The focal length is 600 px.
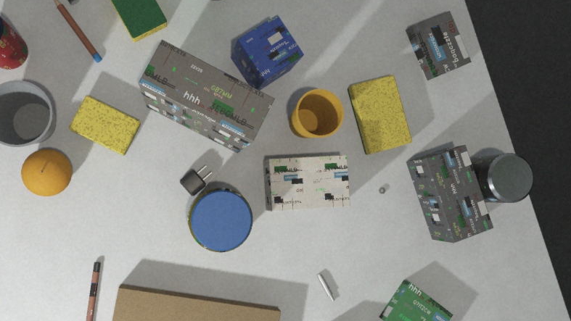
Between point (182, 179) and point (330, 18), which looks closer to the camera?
point (182, 179)

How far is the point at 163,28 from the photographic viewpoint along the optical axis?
922 mm

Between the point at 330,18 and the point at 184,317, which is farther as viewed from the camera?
the point at 330,18

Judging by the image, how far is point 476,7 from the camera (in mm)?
1725

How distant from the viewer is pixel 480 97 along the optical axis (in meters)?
1.007

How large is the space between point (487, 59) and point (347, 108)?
91.6 cm

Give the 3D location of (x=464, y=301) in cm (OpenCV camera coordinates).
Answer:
(29.0, 22.8, 98.0)

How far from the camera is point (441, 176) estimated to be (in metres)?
0.901

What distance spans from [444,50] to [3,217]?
0.716 meters

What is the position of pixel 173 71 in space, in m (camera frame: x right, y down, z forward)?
(-0.134, -0.107, 0.724)

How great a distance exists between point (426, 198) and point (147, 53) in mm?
484

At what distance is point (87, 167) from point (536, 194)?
1.309 m

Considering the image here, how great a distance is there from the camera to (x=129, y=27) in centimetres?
88.3

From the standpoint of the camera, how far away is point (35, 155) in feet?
2.722

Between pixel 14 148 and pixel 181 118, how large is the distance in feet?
0.825

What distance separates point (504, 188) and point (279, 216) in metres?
0.337

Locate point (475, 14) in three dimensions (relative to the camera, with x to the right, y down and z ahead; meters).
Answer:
(0.543, -0.418, 1.724)

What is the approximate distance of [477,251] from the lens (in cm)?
98.9

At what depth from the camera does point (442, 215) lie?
2.969ft

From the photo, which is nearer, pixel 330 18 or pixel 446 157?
pixel 446 157

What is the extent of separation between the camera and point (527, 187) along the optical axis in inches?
35.11
